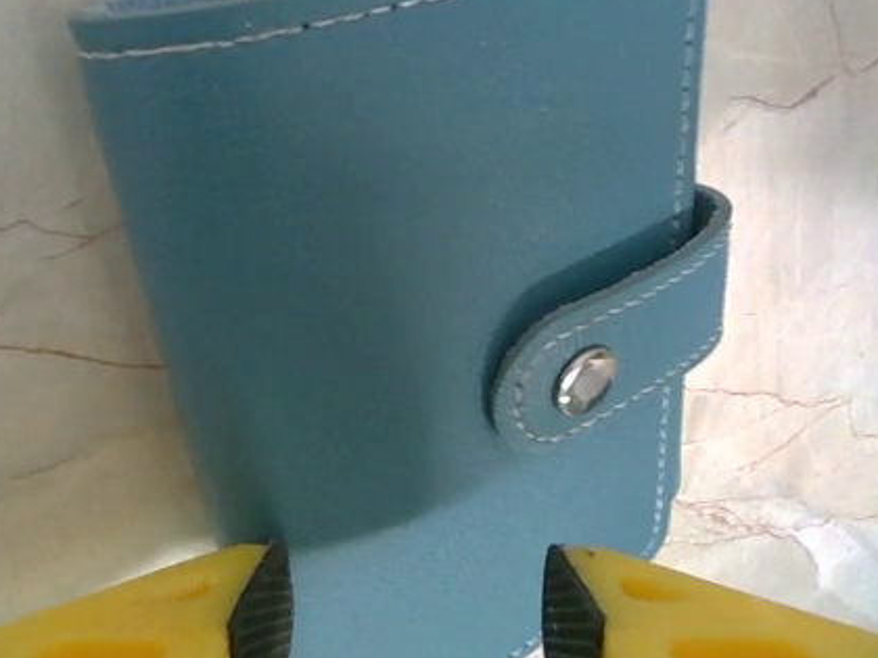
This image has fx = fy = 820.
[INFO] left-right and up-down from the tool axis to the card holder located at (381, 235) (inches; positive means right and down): (-0.1, -1.6)
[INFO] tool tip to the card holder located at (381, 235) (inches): 1.6
